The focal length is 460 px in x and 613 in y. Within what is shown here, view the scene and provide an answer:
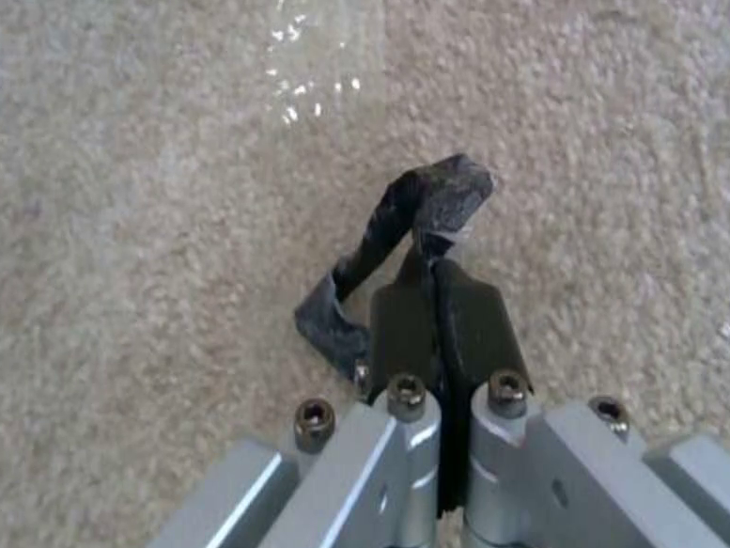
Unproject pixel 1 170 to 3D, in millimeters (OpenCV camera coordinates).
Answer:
(-137, -29, 178)

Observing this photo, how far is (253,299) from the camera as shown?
0.145 meters

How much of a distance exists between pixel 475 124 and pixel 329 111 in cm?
4.9

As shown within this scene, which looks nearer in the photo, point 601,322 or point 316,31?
point 601,322

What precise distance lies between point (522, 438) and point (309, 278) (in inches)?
3.04

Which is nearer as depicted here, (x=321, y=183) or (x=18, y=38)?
(x=321, y=183)

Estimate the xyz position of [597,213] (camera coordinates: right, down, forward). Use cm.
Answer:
(6.7, -1.3, 12.9)

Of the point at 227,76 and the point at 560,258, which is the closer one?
the point at 560,258

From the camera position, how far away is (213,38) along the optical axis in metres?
0.172

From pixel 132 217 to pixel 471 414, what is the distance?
128 mm

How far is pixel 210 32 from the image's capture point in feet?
0.569

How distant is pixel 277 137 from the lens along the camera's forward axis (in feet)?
0.515

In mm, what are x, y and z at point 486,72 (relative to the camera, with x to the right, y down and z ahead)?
(39, -49, 146)

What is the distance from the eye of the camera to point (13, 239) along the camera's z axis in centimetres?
16.9

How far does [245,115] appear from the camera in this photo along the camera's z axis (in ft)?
0.530

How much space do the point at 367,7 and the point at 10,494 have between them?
0.542 feet

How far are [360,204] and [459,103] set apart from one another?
40 millimetres

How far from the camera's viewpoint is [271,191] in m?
0.153

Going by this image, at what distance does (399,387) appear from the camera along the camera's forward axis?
0.304 feet

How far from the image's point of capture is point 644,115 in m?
0.133
